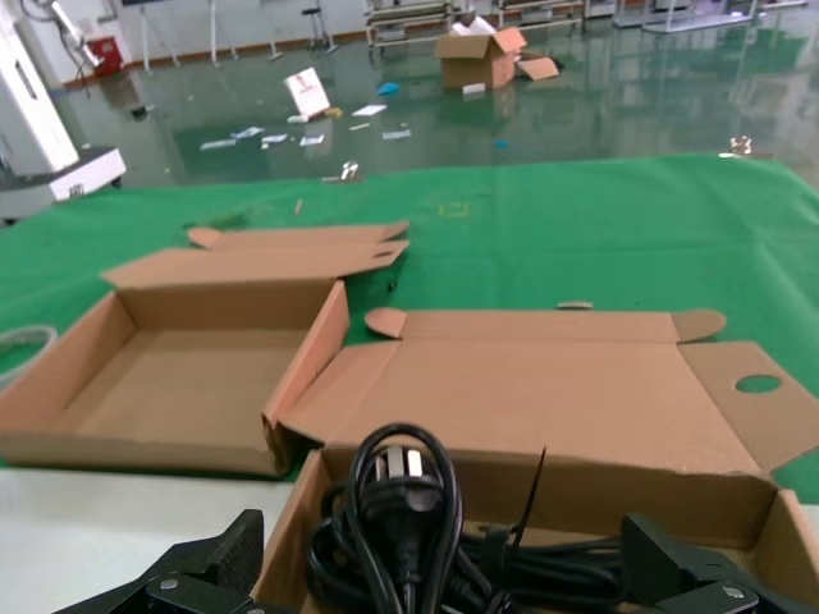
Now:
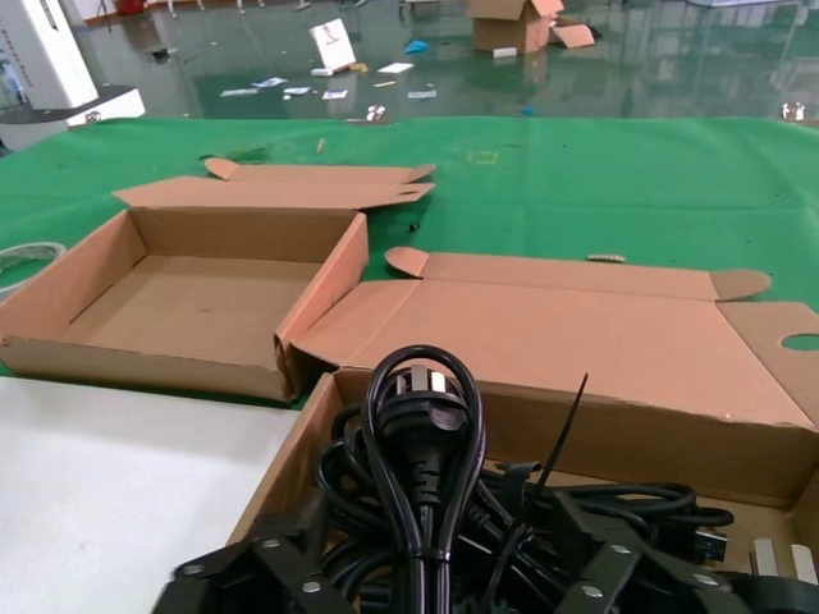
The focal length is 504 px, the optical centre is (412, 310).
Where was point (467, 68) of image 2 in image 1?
[439, 105]
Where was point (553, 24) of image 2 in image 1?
[518, 59]
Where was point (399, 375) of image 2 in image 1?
[378, 455]
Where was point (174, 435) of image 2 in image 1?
[172, 518]
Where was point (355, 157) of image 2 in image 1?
[332, 218]
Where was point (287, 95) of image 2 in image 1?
[265, 144]
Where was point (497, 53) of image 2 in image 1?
[466, 89]
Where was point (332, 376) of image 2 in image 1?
[318, 453]
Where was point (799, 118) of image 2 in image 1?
[747, 151]
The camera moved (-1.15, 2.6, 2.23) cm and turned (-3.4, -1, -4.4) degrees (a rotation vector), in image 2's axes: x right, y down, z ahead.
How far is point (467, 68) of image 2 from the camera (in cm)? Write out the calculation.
Same point in image 1: (439, 105)
Lens distortion: small
Corrected for the turn = (439, 105) rotated by (3.4, 1, 4.4) degrees = (466, 72)
Disparity in y = 72 - 68 = 4 px, too small to triangulate
Depth ≈ 399.2 cm
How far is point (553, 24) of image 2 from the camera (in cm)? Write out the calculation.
Same point in image 1: (518, 59)
Lens distortion: small
Corrected for the turn = (518, 59) rotated by (3.4, 1, 4.4) degrees = (552, 29)
Disparity in y = 29 - 24 = 5 px, too small to triangulate
Depth ≈ 431.9 cm
